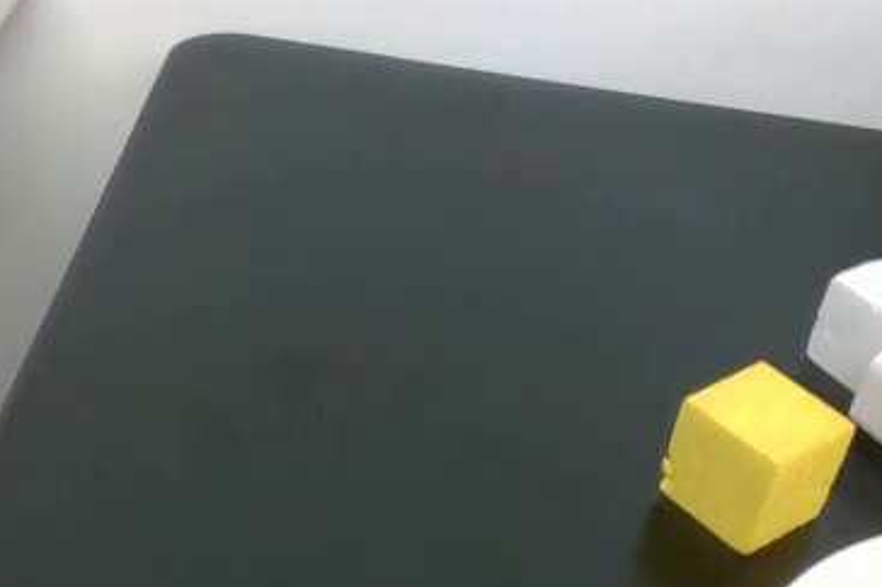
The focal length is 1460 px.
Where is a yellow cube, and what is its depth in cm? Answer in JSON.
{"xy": [757, 449], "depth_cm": 41.9}
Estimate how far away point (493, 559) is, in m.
0.420
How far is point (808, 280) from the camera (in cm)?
56.5
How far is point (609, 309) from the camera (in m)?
0.533
